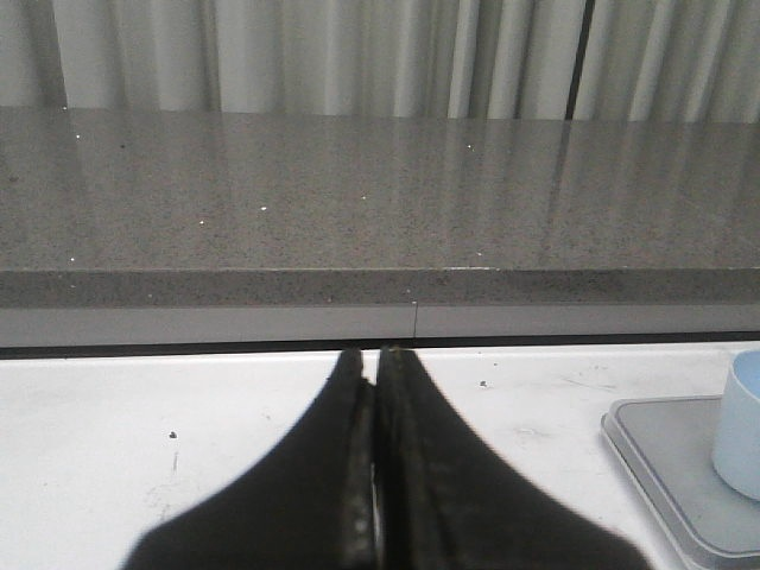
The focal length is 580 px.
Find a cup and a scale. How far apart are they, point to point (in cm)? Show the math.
Cup: pixel (738, 436), depth ≈ 38.3 cm
Scale: pixel (660, 436), depth ≈ 44.6 cm
Difference across the image ≈ 2.8 cm
Depth difference = 44.6 - 38.3 = 6.3 cm
Distance = √(difference across the image² + depth difference²) = √(2.8² + 6.3²) = 6.9 cm
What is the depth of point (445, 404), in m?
0.096
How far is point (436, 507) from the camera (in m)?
0.067
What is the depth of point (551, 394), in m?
0.544
